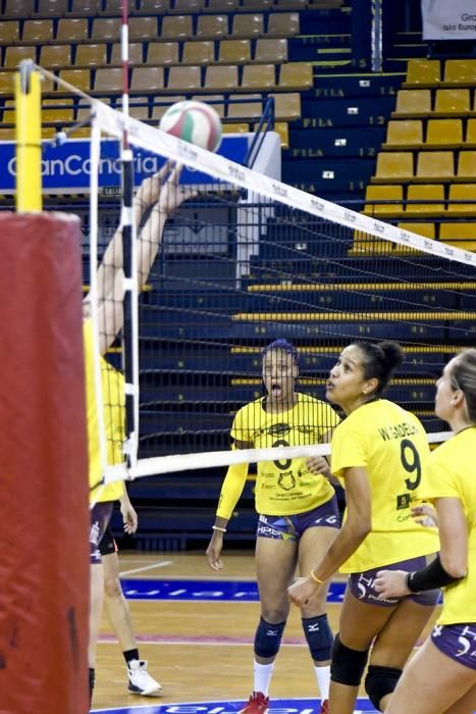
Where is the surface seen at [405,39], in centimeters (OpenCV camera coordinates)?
(226, -429, 1652)

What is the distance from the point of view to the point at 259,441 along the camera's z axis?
6227 mm

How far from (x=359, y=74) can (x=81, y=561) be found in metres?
13.3

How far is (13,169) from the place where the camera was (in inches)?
511

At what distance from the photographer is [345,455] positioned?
4504 mm

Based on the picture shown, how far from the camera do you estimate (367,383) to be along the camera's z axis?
4840 millimetres

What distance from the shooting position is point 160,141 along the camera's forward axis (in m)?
4.25

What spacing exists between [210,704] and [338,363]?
229cm

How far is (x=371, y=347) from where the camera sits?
4895 millimetres

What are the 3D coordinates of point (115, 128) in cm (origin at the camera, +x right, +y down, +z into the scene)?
(-40, -74, 395)

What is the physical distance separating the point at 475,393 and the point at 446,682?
2.94 ft

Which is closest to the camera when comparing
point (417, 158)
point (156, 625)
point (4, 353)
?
point (4, 353)

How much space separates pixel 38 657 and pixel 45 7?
51.2ft

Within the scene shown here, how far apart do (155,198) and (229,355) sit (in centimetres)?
612

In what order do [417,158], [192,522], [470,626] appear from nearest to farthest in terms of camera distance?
[470,626]
[192,522]
[417,158]

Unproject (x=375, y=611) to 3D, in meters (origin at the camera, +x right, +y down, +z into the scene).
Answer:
(0.53, 0.97, 4.68)

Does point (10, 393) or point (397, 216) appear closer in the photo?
point (10, 393)

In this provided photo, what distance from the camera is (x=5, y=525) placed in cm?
296

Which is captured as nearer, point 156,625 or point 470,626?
point 470,626

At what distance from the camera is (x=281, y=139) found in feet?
47.5

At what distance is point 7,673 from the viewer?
9.68 ft

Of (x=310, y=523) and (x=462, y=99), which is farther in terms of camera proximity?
(x=462, y=99)

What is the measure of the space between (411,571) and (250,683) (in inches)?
90.1
